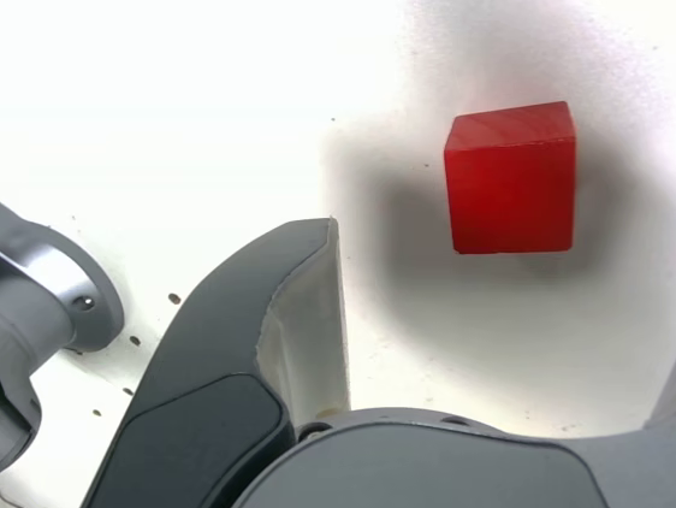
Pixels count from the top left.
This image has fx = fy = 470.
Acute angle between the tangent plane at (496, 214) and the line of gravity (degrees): 88
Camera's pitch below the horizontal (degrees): 53
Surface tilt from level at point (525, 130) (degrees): 90
